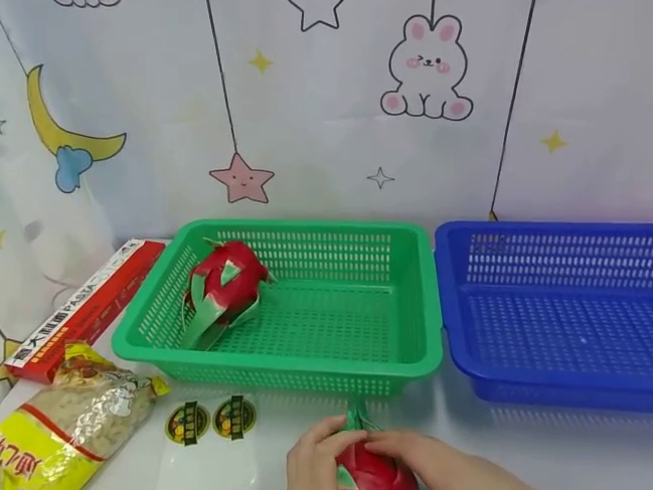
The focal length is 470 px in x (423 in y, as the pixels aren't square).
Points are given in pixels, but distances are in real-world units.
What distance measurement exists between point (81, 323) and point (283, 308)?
0.268m

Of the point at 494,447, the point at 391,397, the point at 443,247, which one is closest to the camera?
the point at 494,447

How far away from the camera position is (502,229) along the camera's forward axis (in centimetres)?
63.9

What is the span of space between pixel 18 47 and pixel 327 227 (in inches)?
19.22

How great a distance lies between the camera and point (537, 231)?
63.6cm

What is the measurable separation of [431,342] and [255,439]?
0.218 metres

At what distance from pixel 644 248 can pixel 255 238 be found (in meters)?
0.514

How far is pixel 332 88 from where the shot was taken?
602 millimetres

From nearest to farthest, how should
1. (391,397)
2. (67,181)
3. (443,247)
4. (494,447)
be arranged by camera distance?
(494,447), (391,397), (443,247), (67,181)

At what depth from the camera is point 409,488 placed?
1.298 feet

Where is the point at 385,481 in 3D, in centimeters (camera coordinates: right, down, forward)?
(4.6, 20.6, 38.8)

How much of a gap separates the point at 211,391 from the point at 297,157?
1.205 feet

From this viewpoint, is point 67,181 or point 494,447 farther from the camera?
point 67,181

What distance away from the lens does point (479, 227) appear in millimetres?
636

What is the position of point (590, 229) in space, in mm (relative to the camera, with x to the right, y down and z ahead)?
(338, -22, 625)

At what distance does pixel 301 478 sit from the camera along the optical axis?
37.8cm

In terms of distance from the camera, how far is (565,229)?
24.87 inches

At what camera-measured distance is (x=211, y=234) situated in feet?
2.200

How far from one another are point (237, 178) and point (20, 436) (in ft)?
1.453

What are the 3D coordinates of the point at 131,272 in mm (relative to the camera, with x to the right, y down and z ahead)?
(-298, 47, 712)

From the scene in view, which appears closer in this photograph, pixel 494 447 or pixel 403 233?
pixel 494 447

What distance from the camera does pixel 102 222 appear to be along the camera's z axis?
2.603ft
